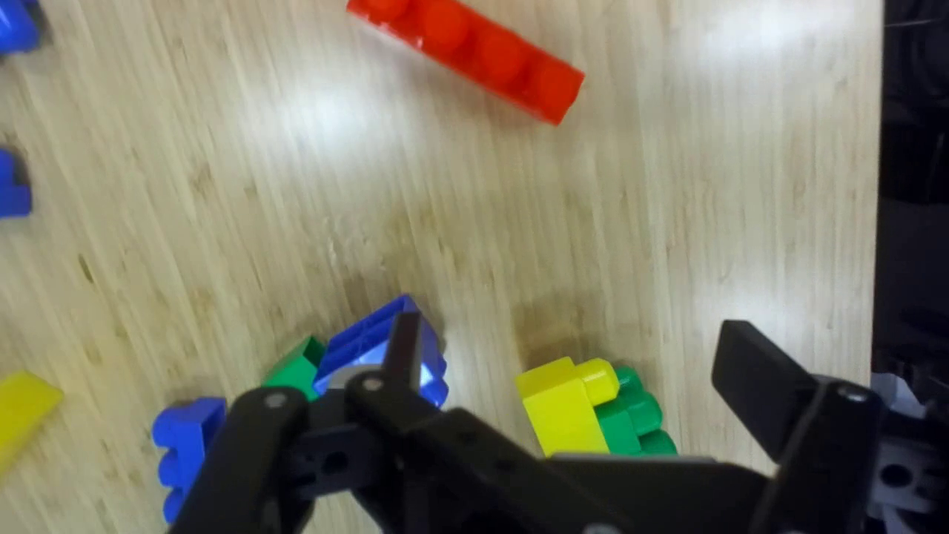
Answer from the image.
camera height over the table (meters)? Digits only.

0.337

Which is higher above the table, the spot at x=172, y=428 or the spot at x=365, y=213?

spot at x=172, y=428

